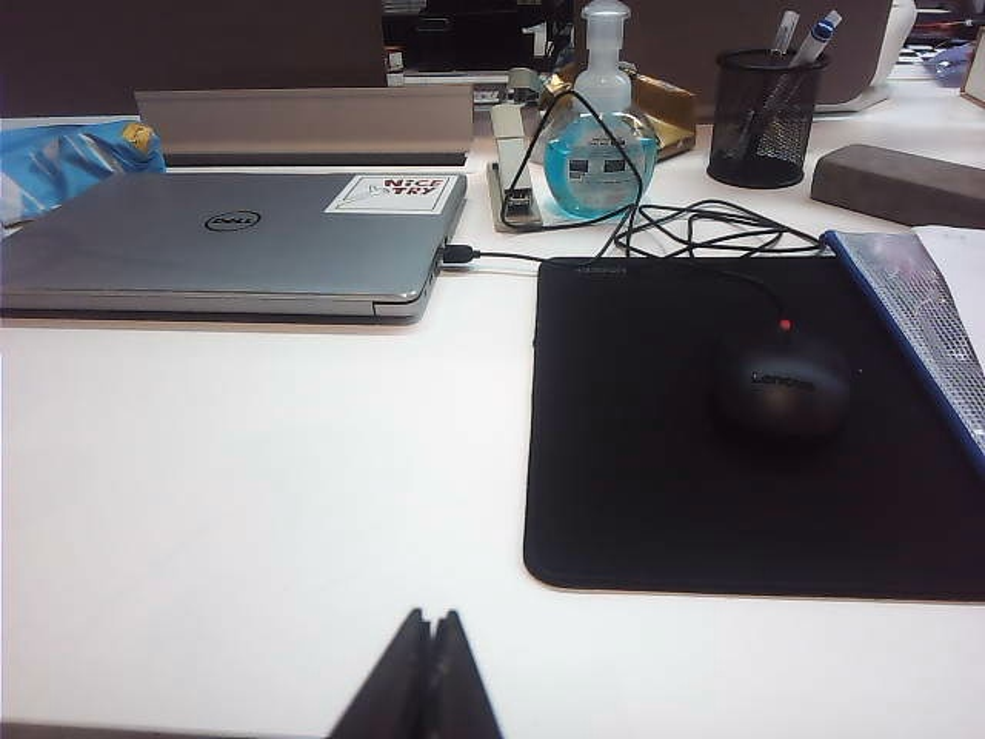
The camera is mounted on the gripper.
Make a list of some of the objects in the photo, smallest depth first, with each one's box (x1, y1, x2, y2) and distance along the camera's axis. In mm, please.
black mouse pad: [525, 257, 985, 600]; 308 mm
black computer mouse: [713, 322, 851, 440]; 322 mm
gray laptop: [0, 172, 465, 322]; 486 mm
gray whiteboard eraser: [811, 145, 985, 228]; 534 mm
clear pump bottle: [543, 0, 659, 219]; 545 mm
white marker: [790, 9, 842, 66]; 554 mm
black cable: [442, 89, 823, 323]; 558 mm
black mesh pen holder: [706, 49, 828, 188]; 599 mm
blue plastic wrapper: [0, 120, 165, 226]; 629 mm
blue plastic wrapper: [925, 43, 974, 88]; 934 mm

